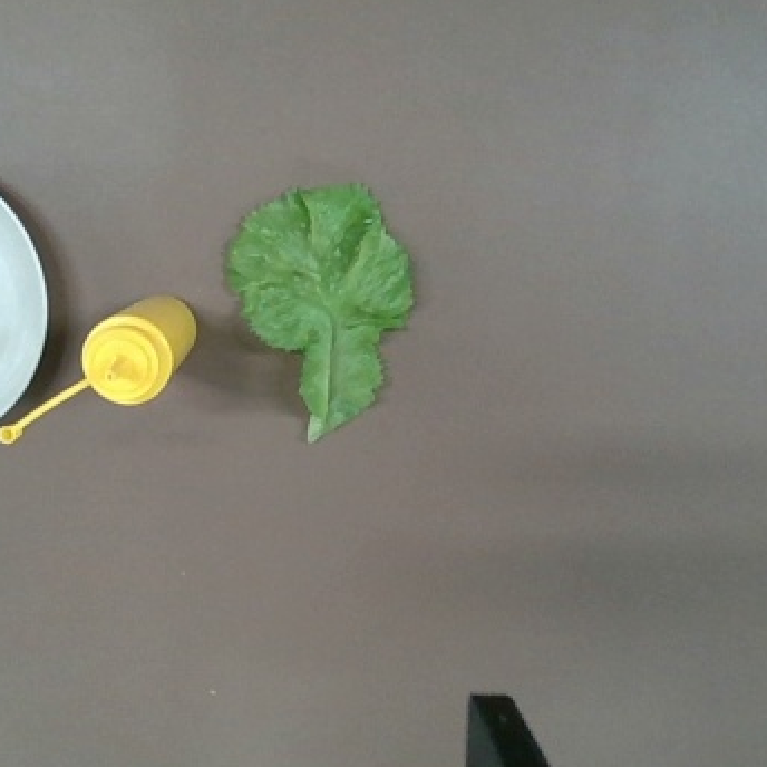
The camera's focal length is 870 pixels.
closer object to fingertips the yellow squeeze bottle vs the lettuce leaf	the yellow squeeze bottle
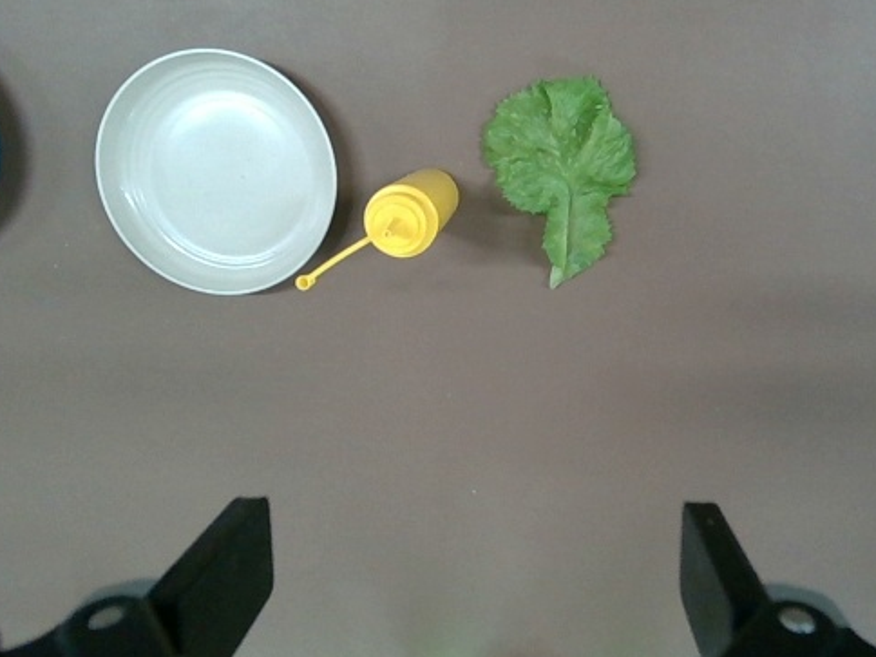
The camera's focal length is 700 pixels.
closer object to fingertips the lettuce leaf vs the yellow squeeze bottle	the yellow squeeze bottle
